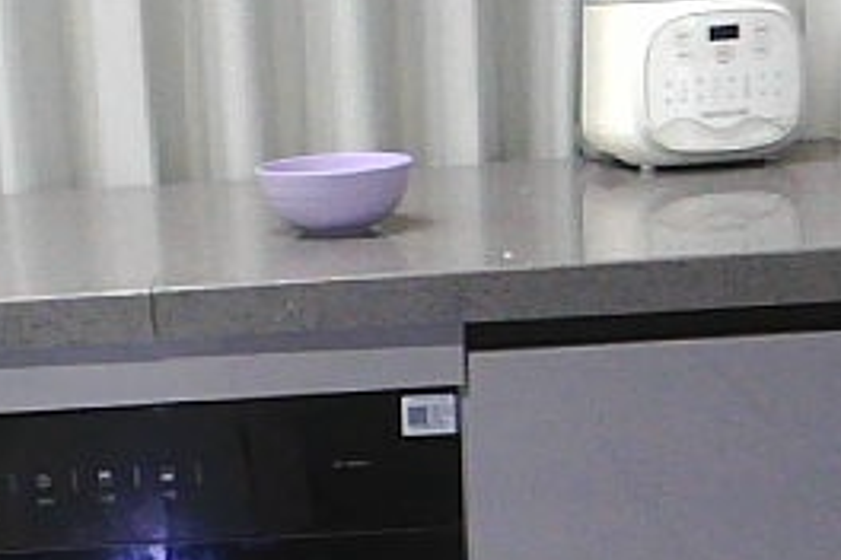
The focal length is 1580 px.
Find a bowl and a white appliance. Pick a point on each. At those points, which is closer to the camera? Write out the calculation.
Bowl: at (323, 192), depth ≈ 137.3 cm
White appliance: at (689, 1), depth ≈ 154.3 cm
Depths: 137.3 < 154.3
Closer: bowl
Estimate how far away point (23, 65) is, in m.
1.798
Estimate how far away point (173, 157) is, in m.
1.827
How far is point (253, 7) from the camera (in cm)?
178.0
